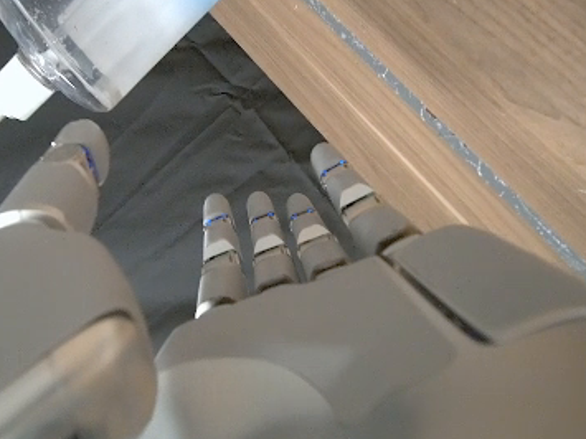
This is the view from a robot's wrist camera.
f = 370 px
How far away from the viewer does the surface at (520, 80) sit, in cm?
21.3 cm
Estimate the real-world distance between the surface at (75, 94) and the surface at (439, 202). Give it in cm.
36.3 cm
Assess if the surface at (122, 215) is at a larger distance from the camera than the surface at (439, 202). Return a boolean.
true
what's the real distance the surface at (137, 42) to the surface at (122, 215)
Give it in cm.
43.9 cm
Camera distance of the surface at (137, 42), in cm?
22.6 cm
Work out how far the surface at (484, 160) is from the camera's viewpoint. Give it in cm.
29.9 cm
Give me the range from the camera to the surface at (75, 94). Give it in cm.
22.0 cm
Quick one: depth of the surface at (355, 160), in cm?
55.4 cm
